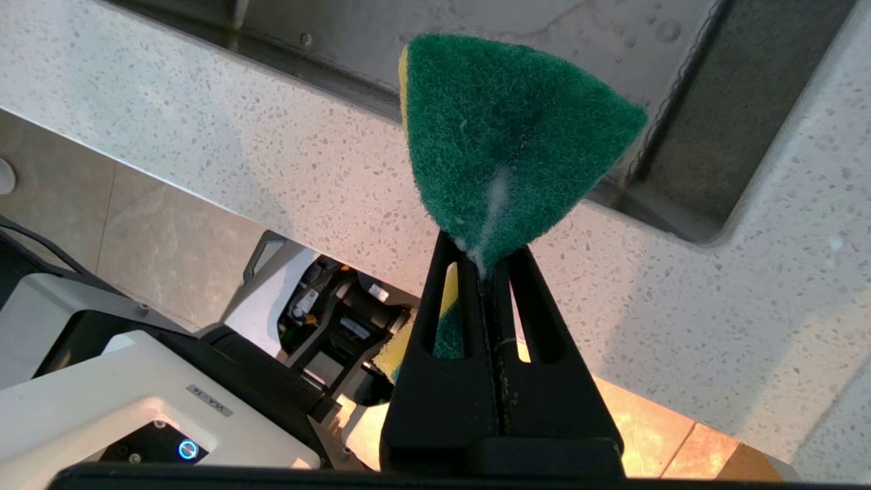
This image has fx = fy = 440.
The width across the sponge works out to 4.3 centimetres.
